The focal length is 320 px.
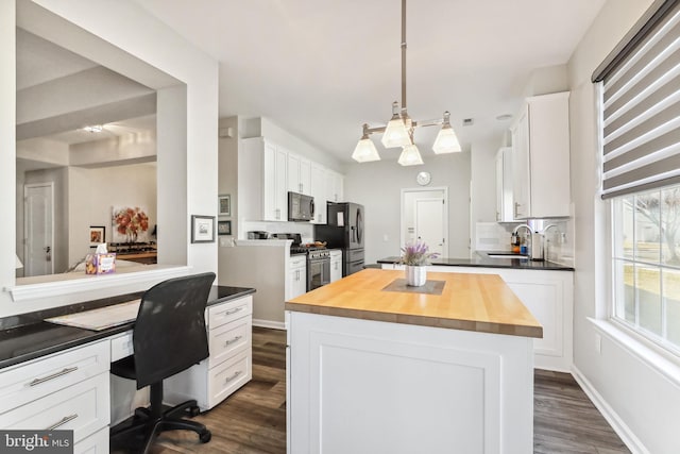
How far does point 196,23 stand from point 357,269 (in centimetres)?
460

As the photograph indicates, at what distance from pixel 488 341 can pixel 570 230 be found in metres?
2.11

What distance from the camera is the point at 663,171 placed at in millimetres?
1480

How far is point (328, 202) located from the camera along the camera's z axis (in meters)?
6.06

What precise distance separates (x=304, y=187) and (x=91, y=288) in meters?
3.53

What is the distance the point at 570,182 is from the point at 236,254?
3633mm

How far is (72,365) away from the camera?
1.30 meters

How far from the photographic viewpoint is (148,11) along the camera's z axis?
2143 mm

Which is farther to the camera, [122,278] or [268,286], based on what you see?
[268,286]

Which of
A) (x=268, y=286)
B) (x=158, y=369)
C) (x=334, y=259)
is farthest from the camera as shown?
(x=334, y=259)

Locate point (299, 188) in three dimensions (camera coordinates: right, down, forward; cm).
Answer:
(-65, -61, 501)

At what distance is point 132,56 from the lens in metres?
2.09

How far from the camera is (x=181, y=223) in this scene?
2.49 metres

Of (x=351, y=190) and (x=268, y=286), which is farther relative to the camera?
(x=351, y=190)

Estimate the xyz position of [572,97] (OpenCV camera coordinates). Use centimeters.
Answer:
(191, -106, 260)

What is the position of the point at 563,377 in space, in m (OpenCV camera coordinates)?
(1.81, 1.22, 2.57)

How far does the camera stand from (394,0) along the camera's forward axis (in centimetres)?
204

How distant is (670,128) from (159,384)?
9.45 feet

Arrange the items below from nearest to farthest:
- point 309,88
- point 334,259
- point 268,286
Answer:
point 309,88 < point 268,286 < point 334,259

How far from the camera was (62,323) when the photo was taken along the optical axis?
1.48 m

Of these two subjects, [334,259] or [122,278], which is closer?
[122,278]

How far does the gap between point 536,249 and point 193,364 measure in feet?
10.9

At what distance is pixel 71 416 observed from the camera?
1296 millimetres
